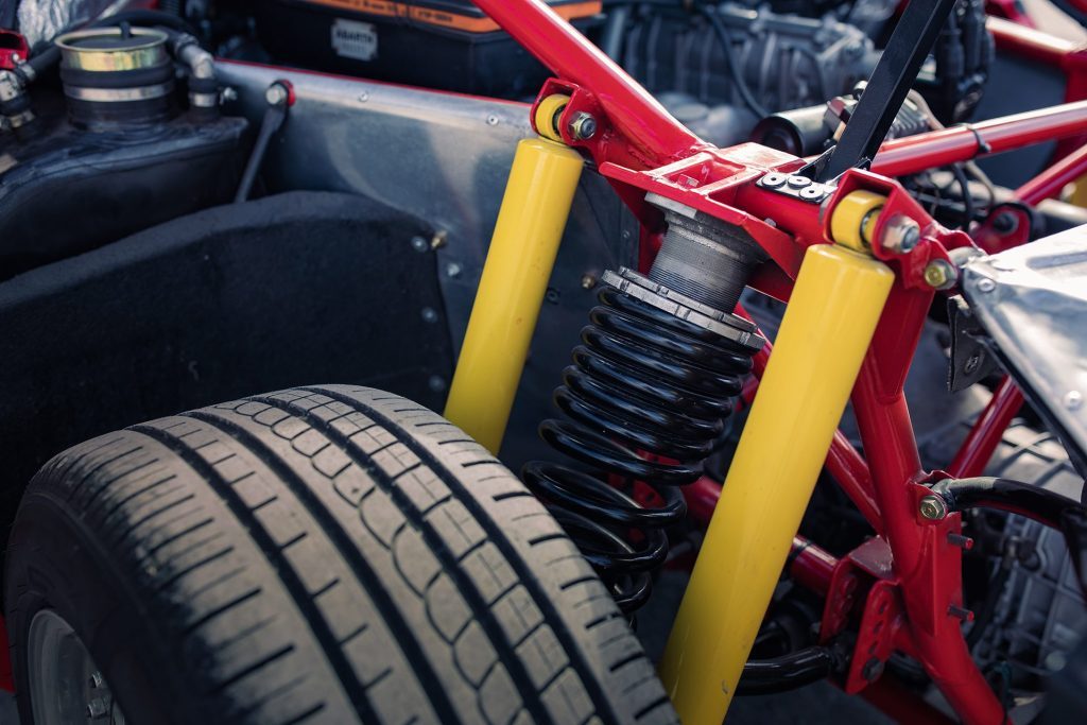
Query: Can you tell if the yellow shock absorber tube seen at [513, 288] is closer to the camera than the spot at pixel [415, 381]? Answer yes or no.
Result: yes
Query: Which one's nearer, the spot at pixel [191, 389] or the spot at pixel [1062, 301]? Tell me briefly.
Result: Going with the spot at pixel [1062, 301].
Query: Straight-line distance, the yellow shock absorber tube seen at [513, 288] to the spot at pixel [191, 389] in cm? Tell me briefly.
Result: Straight line: 42 cm.
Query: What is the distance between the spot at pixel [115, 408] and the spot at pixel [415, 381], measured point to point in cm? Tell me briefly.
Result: About 38 cm, straight-line.
